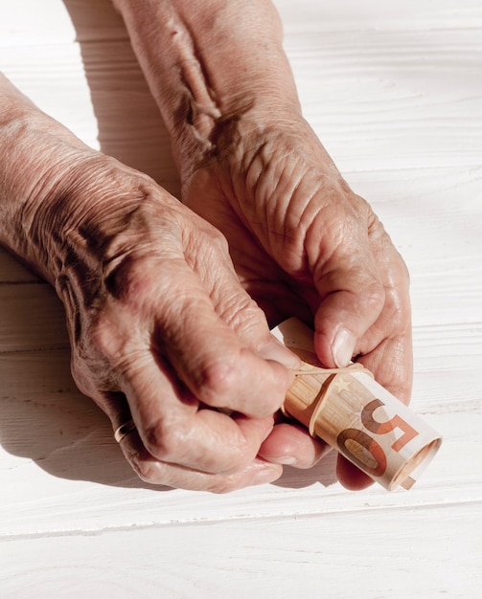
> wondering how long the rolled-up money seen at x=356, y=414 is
Around 7.3 cm
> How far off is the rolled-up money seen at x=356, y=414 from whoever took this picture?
Around 41.0 cm
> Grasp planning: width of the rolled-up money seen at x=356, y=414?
Around 2.7 cm
